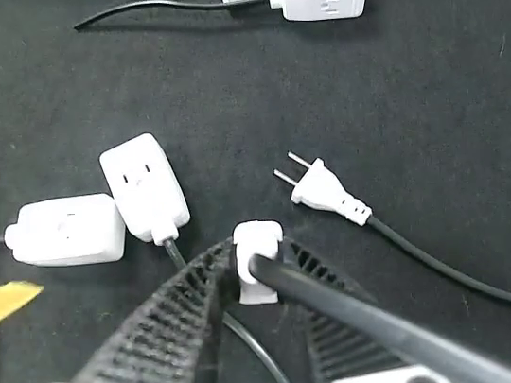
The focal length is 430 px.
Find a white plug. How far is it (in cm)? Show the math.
Pixel: (79, 230)
Edge pixels: (61, 198), (67, 265)
Apparent size = sqrt((67 - 61)^2 + (265 - 198)^2) = 67 px
True size ≈ 3.3 cm
Distance from the camera = focal length * true size / apparent size = 430 * 3.3 / 67 = 21.2 cm
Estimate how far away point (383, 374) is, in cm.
8.1
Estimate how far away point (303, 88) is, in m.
0.249
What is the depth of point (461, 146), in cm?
22.7
